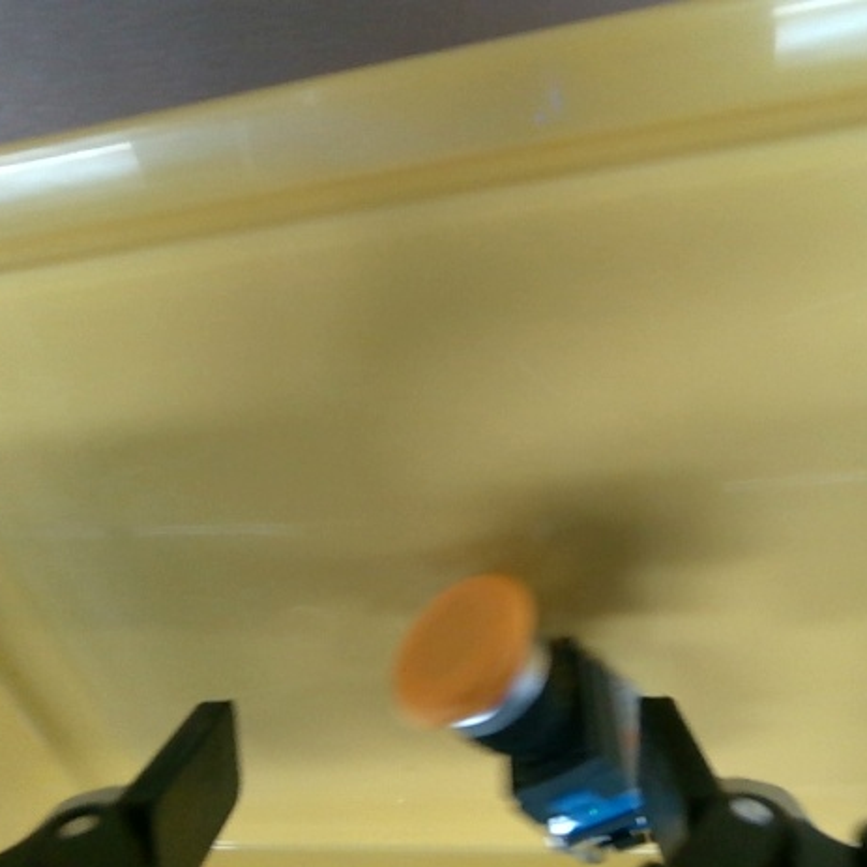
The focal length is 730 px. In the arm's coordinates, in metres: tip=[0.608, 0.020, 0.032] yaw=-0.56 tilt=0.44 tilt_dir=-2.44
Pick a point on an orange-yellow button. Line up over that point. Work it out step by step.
Orange-yellow button: at (470, 641)
Spot straight below the gripper: (438, 716)
Error right in the image ≈ 0.007 m
Error up in the image ≈ 0.014 m
Image right, in the arm's axes = (cos(yaw), sin(yaw)) = (cos(-0.56), sin(-0.56)) = (0.847, -0.531)
Image up, in the arm's axes = (-sin(yaw), cos(yaw)) = (0.531, 0.847)
Move = error right * image right + error up * image up = 0.007 * (0.847, -0.531) + 0.014 * (0.531, 0.847) = (0.013, 0.008) m
Target = tip + move = (0.608, 0.020) + (0.013, 0.008) = (0.621, 0.028) m
Length of the move = sqrt(0.013^2 + 0.008^2) = 0.015 m
Lined up already (within 0.02 m)? 0.015 < 0.02, so yes
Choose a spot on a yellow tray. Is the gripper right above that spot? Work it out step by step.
Yellow tray: at (671, 313)
Spot straight below the gripper: (438, 716)
Error right in the image ≈ 0.045 m
Error up in the image ≈ 0.084 m
Image right, in the arm's axes = (cos(yaw), sin(yaw)) = (cos(-0.56), sin(-0.56)) = (0.847, -0.531)
Image up, in the arm's axes = (-sin(yaw), cos(yaw)) = (0.531, 0.847)
Move = error right * image right + error up * image up = 0.045 * (0.847, -0.531) + 0.084 * (0.531, 0.847) = (0.083, 0.047) m
Target = tip + move = (0.608, 0.020) + (0.083, 0.047) = (0.691, 0.067) m
Length of the move = sqrt(0.083^2 + 0.047^2) = 0.095 m
Lined up (within 0.02 m)? 0.095 >= 0.02, so no
